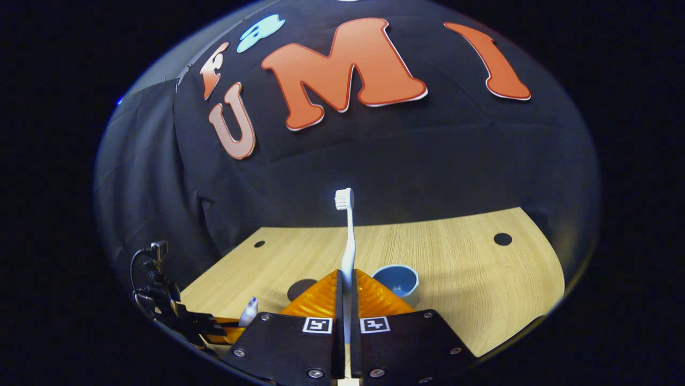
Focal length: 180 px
From where the picture was taken, the surface at (267, 236) is about 0.685 meters away.
Of the two, the white toothbrush at (348, 261) and the surface at (320, 170), the one nearest the camera is the white toothbrush at (348, 261).
The direct distance between the white toothbrush at (348, 261) and the cup at (397, 279) works out to 0.183 meters.
From the lens, the surface at (458, 90) is about 0.238 meters away.
Along the camera's viewing axis, the surface at (313, 220) is 0.647 meters out.
The camera is separated from the cup at (397, 279) by 0.265 meters.
As the crow flies, the surface at (267, 236) to the surface at (313, 220) is 0.238 meters.
